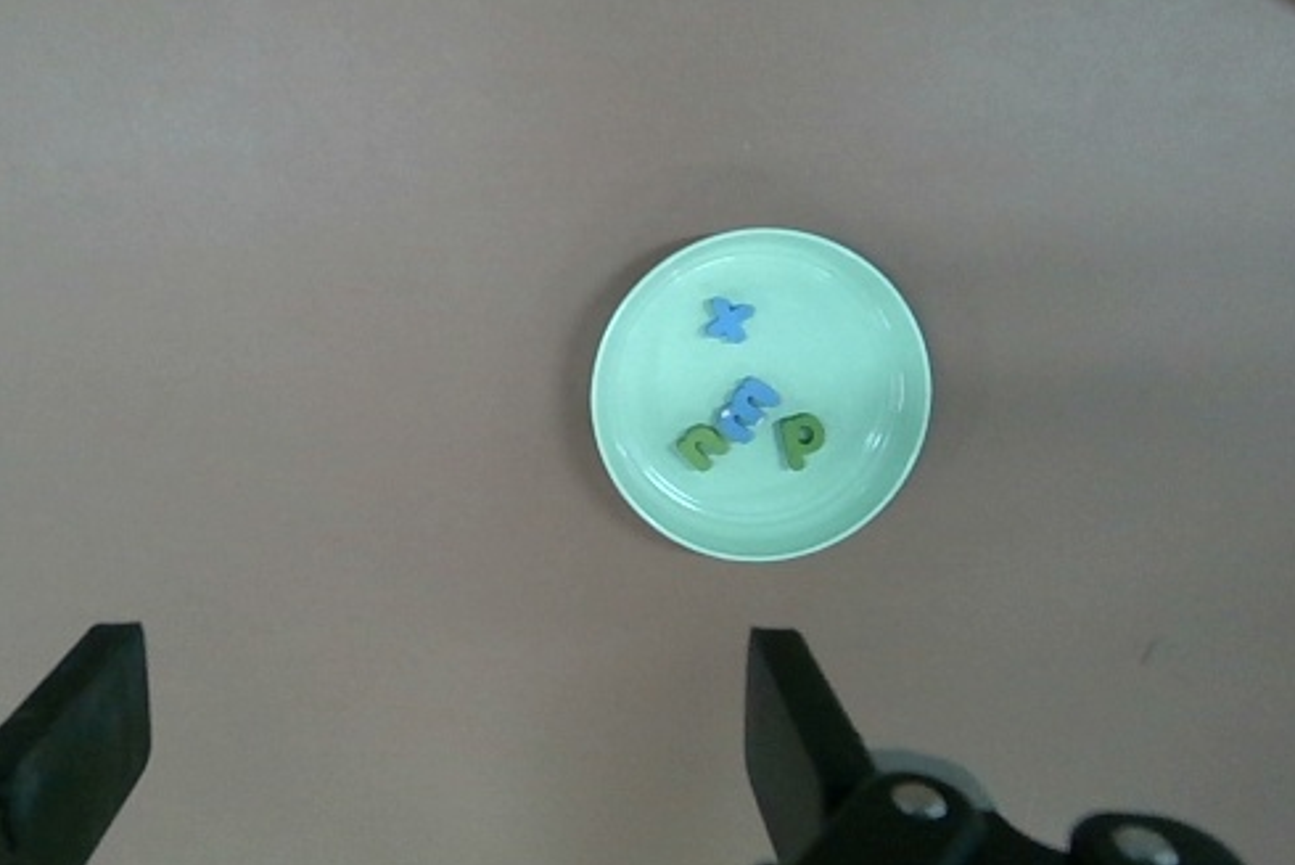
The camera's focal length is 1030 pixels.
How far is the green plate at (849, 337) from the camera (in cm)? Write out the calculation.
Actual size ≈ 20.0 cm
Edges: (590, 395), (931, 395)
Size in the image = 931 - 590 = 341 px
Depth = focal length * actual size / size in the image = 1030 * 20.0 / 341 = 60.4 cm
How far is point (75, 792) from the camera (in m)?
0.127
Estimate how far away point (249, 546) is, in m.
0.648
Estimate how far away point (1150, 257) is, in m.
0.615
